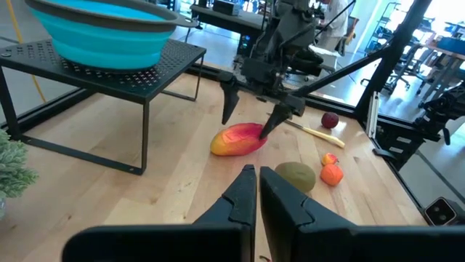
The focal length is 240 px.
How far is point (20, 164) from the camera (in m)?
0.217
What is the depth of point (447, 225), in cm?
39.2
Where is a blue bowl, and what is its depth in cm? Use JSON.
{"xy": [110, 33], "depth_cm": 27.2}
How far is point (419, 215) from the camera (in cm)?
43.6
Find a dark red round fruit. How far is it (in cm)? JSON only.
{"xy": [330, 119], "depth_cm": 65.8}
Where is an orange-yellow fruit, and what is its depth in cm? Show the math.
Location: (331, 175)
Edges: (325, 182), (337, 166)
Size in the image = √((337 − 325)² + (182 − 166)²) = 20 px
Actual size ≈ 4.0 cm
Depth = focal length × actual size / size in the image = 240 × 4.0 / 20 = 48.0 cm
